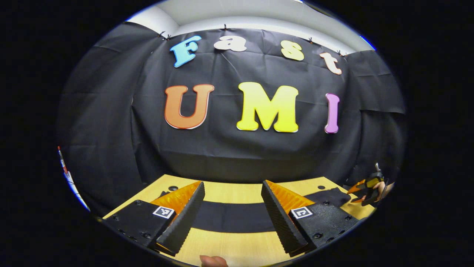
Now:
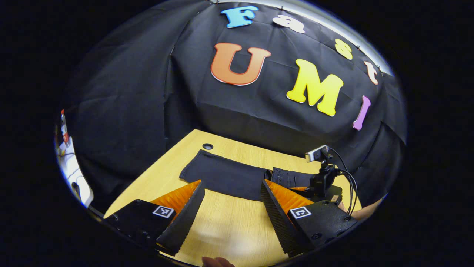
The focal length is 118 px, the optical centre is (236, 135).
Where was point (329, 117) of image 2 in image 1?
[293, 134]
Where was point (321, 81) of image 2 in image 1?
[271, 98]
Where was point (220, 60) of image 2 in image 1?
[171, 106]
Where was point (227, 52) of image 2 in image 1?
[176, 96]
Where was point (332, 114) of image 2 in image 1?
[295, 129]
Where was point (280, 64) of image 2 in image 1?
[224, 95]
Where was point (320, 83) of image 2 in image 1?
[270, 102]
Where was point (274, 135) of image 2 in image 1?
[237, 169]
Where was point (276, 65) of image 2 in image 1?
[221, 98]
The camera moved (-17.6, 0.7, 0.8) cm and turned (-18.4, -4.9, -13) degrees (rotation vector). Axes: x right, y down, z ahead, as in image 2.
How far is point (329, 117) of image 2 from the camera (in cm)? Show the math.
Same point in image 1: (293, 134)
Lens distortion: too large to triangulate
Depth ≈ 53.6 cm
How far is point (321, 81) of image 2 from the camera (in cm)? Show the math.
Same point in image 1: (271, 98)
Lens distortion: too large to triangulate
Depth ≈ 46.6 cm
